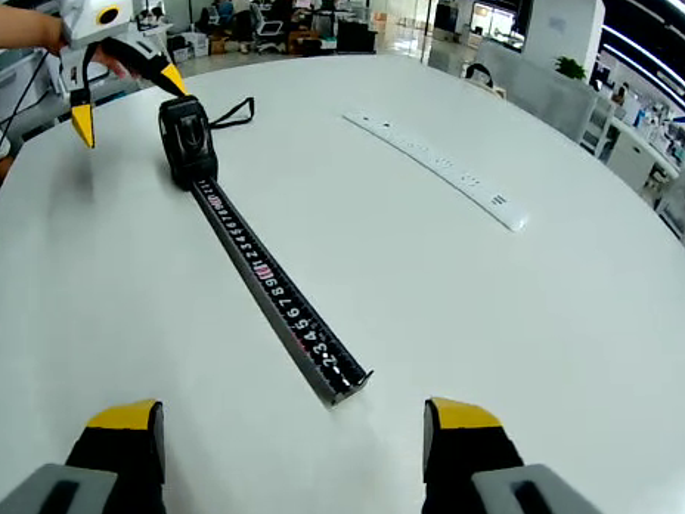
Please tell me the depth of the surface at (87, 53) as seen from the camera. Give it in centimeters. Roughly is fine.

20

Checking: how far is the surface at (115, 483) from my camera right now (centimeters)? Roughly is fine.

4

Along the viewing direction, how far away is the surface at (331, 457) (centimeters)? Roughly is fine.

14

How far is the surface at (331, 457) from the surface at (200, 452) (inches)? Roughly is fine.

3

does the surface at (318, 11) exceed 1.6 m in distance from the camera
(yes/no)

Yes

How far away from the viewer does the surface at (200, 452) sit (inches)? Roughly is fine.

5

